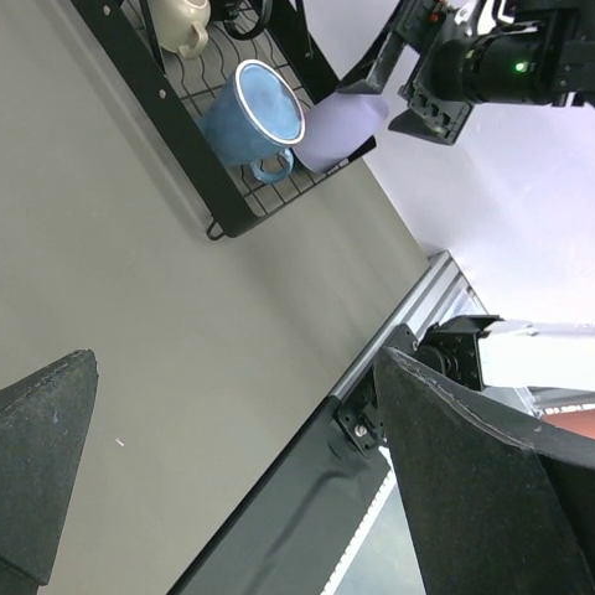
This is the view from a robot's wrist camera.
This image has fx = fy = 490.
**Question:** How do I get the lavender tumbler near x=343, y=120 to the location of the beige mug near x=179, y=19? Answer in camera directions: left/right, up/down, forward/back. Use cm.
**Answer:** 18.6 left, then 8.9 up, then 5.2 back

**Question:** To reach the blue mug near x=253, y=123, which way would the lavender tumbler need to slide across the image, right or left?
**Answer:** left

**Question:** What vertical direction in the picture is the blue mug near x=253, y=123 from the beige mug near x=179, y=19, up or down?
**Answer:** down

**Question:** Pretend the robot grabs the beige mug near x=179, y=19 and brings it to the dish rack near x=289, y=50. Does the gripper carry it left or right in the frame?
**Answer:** right

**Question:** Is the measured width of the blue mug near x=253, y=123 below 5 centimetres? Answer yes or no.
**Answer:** No.

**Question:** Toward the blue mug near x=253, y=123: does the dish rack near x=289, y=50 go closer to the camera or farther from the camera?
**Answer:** closer

